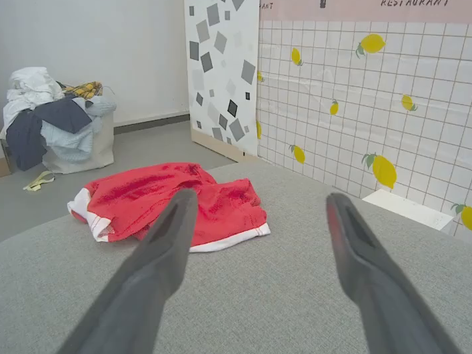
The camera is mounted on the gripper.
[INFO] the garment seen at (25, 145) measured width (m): 0.14
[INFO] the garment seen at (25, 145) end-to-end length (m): 0.22
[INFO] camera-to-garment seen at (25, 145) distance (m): 1.29
